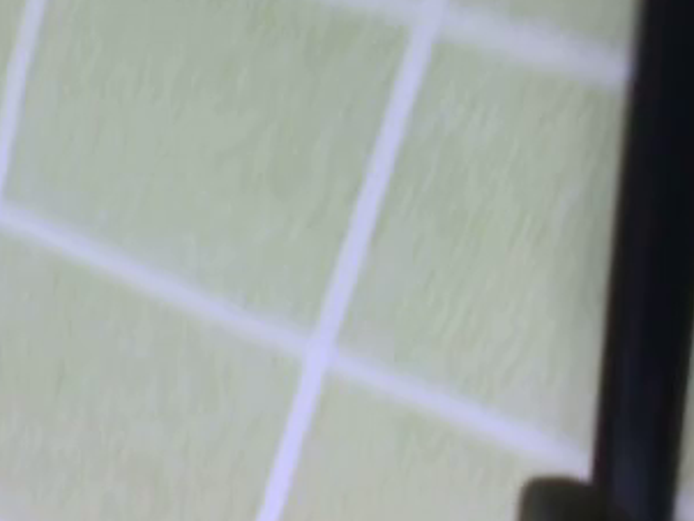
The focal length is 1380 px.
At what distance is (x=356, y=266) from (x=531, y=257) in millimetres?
20

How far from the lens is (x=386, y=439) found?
0.554 ft

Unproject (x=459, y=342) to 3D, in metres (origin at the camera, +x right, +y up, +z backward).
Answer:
(0.013, -0.009, -0.165)

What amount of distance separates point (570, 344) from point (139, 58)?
6.2 centimetres

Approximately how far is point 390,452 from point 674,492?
1.25 inches

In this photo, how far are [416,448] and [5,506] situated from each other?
0.056 metres

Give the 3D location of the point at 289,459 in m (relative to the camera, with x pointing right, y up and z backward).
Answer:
(-0.007, -0.025, -0.173)

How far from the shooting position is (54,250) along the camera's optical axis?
0.575 feet

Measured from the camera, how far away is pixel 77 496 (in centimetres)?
18.0

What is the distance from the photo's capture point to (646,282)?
0.522 ft

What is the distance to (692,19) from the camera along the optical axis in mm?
153

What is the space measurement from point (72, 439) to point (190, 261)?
0.029 m

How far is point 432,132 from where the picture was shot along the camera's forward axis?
0.531 feet

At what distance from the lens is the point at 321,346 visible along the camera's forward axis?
0.169 meters

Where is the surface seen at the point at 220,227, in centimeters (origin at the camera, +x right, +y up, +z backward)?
(-1.5, 0.4, -16.9)

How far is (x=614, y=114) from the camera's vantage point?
0.520 feet

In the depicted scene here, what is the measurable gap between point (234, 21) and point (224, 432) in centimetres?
5.1

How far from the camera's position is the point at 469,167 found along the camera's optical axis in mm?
162
